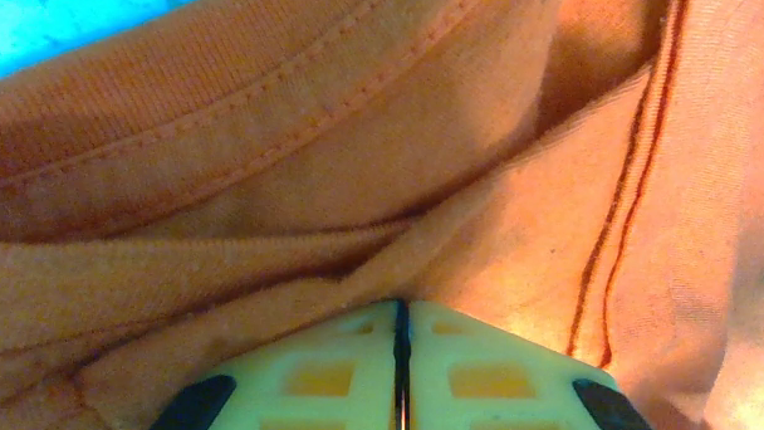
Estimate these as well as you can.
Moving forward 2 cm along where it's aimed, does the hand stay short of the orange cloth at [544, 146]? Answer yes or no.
no
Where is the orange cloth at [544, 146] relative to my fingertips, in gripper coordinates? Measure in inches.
Shift 1.0 in right, 1.4 in up and 0.3 in forward.
